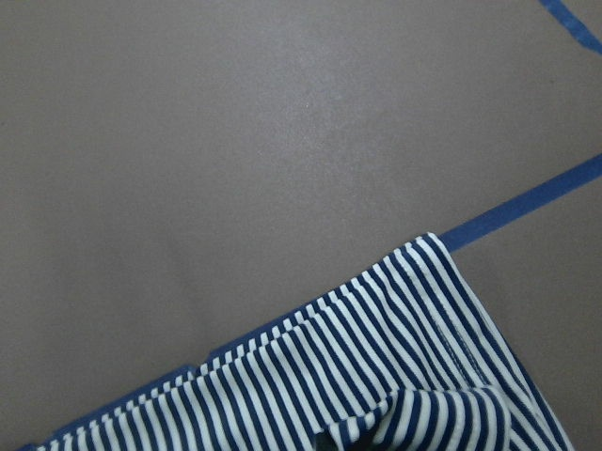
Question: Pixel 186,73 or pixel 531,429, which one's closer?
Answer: pixel 531,429

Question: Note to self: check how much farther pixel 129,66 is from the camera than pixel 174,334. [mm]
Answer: 61

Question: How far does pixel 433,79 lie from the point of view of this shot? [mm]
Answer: 246

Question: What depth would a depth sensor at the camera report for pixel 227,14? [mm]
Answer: 277

